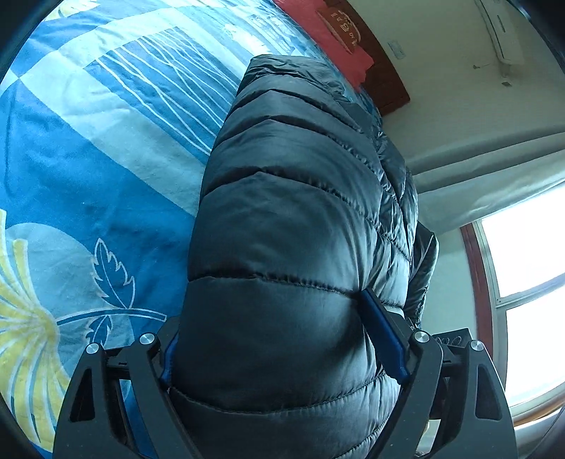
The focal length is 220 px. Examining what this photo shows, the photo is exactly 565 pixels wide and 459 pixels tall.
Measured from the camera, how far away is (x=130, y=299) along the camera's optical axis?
0.264ft

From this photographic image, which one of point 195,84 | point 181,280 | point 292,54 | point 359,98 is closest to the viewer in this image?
point 181,280

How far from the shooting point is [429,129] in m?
1.07

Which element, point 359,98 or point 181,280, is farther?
point 359,98

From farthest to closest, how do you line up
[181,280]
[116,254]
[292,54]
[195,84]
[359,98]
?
1. [359,98]
2. [292,54]
3. [195,84]
4. [181,280]
5. [116,254]

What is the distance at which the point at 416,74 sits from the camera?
1134 millimetres

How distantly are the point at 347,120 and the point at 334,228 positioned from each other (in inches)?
3.37

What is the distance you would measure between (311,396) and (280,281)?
0.04m

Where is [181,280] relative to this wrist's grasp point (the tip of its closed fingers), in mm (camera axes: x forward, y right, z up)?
(-26, -54, 12)

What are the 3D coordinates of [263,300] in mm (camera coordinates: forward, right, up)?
(69, -7, -21)

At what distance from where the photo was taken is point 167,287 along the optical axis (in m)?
0.10

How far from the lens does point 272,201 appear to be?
83 millimetres

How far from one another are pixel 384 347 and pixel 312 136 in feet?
0.35

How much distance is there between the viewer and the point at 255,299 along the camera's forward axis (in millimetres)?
68

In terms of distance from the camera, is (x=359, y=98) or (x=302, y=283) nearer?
(x=302, y=283)

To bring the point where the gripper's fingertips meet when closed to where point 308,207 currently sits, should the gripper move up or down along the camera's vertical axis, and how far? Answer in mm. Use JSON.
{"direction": "up", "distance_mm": 46}

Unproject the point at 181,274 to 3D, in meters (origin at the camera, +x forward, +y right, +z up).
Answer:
(0.105, -0.055, -0.020)

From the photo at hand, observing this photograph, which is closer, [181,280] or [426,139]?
[181,280]

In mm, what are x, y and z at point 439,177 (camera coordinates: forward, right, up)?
(780, 712, 270)

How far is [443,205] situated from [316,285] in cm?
91.2

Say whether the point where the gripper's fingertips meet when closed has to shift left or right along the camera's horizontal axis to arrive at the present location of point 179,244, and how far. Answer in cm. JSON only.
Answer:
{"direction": "left", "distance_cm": 5.6}

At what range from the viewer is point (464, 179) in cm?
67.7

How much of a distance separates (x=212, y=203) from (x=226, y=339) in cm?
5.5

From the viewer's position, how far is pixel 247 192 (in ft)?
0.28

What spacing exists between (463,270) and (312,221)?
955 mm

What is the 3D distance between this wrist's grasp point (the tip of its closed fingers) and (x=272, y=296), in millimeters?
62

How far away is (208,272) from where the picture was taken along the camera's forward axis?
7.4 centimetres
